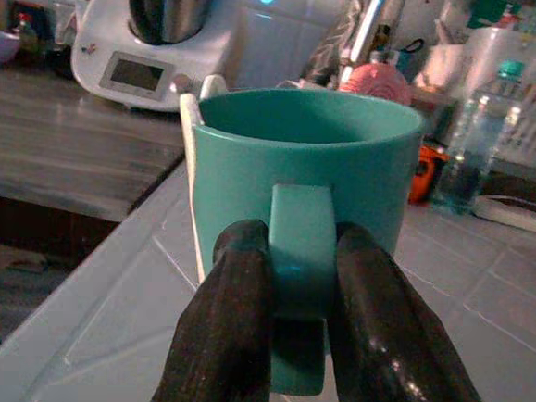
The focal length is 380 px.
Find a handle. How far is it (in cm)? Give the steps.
Pixel: (302, 219)
Edge pixels: (302, 185), (302, 395)
Size in pixels = 395 - 185 = 210 px
Actual size ≈ 4.9 cm
Distance from the camera = focal length * actual size / size in pixels = 380 * 4.9 / 210 = 8.9 cm
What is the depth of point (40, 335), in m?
0.20
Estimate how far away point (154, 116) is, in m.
0.72
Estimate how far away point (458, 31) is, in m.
0.81
